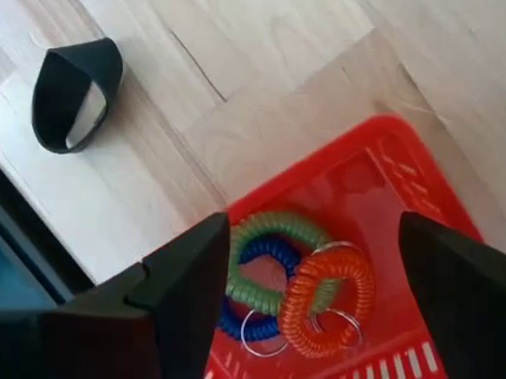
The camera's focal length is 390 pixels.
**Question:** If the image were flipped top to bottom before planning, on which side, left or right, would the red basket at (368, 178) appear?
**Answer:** right

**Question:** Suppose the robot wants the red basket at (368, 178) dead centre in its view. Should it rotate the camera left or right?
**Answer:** right

